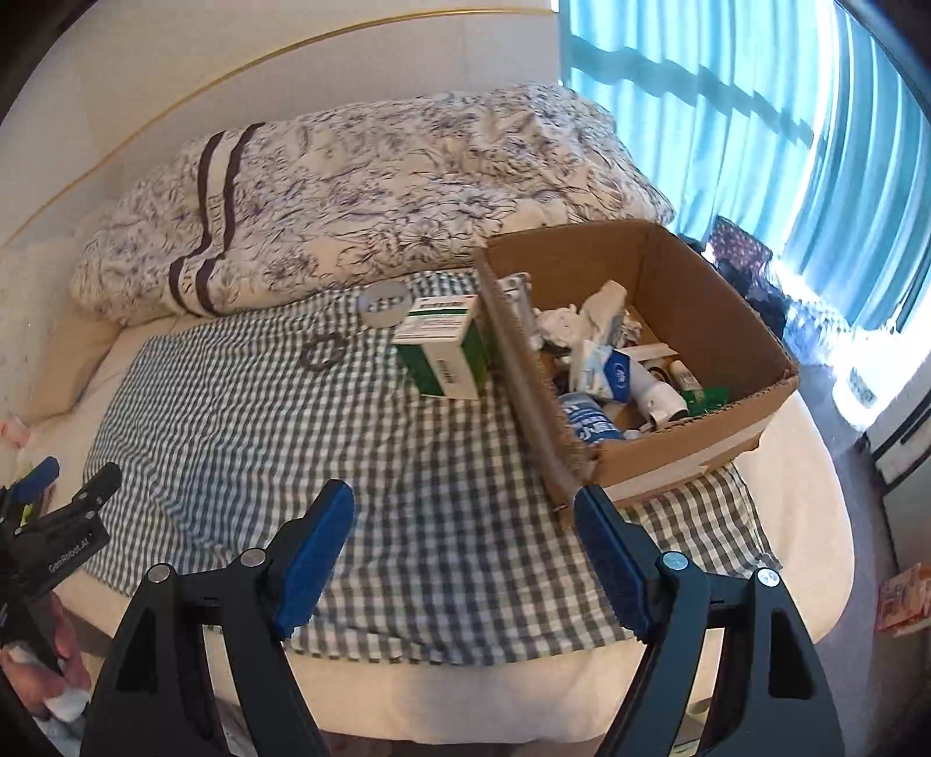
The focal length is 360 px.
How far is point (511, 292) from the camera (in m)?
0.372
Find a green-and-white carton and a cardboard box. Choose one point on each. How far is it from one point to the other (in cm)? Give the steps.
Green-and-white carton: pixel (441, 348), depth ≈ 35.8 cm
Cardboard box: pixel (693, 311), depth ≈ 34.7 cm
Gap in the image plane ≈ 29.1 cm
Depth gap = 35.8 - 34.7 = 1.1 cm
Straight-line distance = √(gap in the image plane² + depth gap²) = √(29.1² + 1.1²) = 29.1 cm
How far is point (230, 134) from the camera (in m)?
0.658
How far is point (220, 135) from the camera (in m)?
0.642
